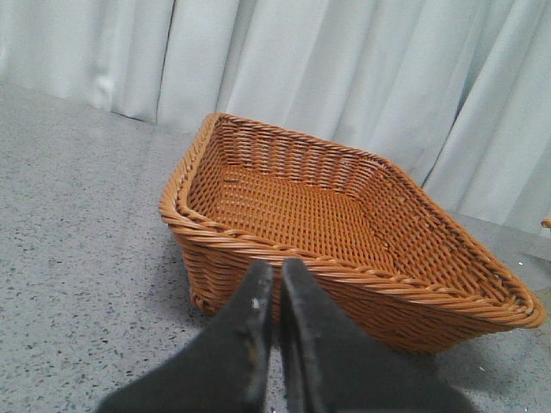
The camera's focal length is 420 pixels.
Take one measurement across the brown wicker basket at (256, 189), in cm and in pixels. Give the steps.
Physical size: about 23.4 cm
Opposite edges: (161, 199), (528, 290)
Size in the image = sqrt((528 - 161)^2 + (290 - 199)^2) = 378 px
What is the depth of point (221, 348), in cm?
6.9
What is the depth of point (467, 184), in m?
0.686
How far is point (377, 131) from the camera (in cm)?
62.4
